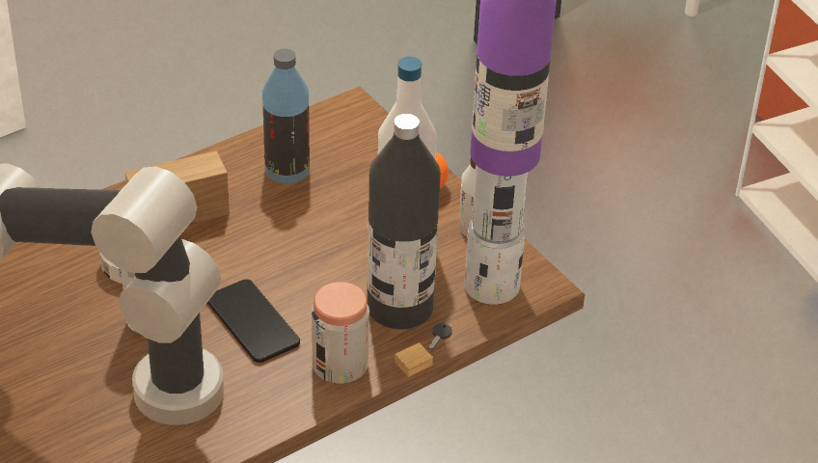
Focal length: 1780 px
The jar, length end to end? Report lengths in feet. 0.4 feet.
What's the camera depth reading for the block @ x=413, y=359? Report lengths in feet. 7.4 feet.
The bottle @ x=286, y=121: how wide? Report lengths in feet. 0.2 feet.
The jar is how far from the camera? Report lengths in feet. 7.1 feet.
I'm about to grab the jar. How wide is it? Report lengths in feet. 0.2 feet.
